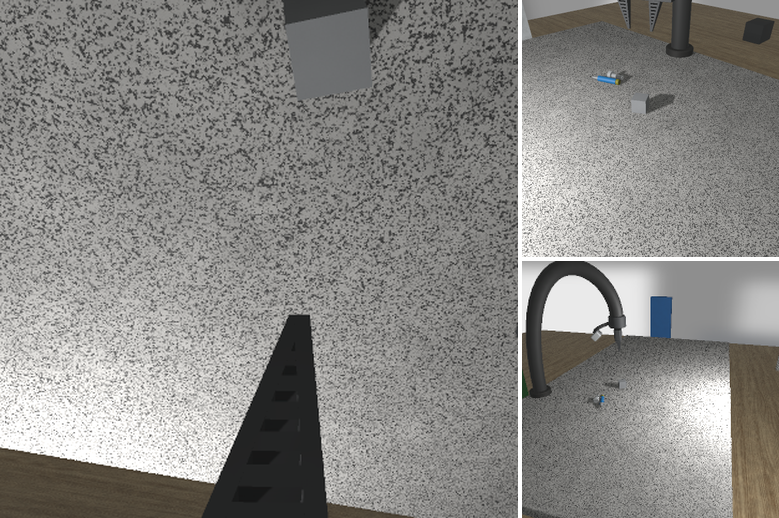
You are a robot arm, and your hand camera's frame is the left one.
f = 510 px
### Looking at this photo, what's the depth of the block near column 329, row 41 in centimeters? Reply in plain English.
As far as I can tell, the block near column 329, row 41 is 20.1 cm from the camera.

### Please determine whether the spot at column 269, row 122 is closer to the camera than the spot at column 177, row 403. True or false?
true

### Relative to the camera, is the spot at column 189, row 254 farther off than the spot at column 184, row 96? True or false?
true

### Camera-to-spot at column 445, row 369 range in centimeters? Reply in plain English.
Seen from the camera, the spot at column 445, row 369 lies at a depth of 40.7 cm.

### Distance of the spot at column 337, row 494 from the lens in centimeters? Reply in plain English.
In camera coordinates, the spot at column 337, row 494 has a depth of 57.5 cm.

